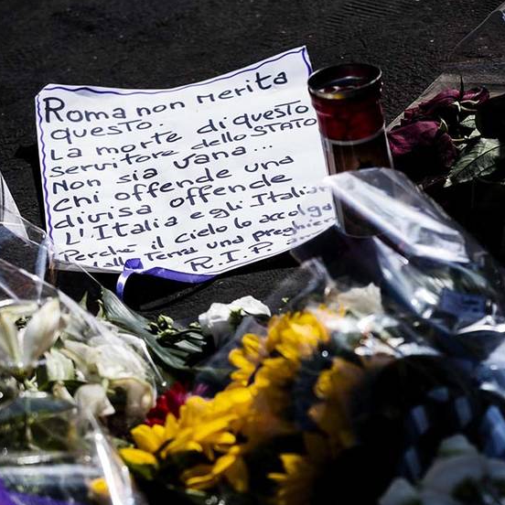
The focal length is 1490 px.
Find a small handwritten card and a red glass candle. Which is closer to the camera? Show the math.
Small handwritten card: at (183, 171), depth ≈ 167.9 cm
Red glass candle: at (350, 116), depth ≈ 124.3 cm
Depths: 124.3 < 167.9
Closer: red glass candle
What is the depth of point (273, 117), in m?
1.757
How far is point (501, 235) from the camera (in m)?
1.289
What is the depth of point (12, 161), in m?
1.811
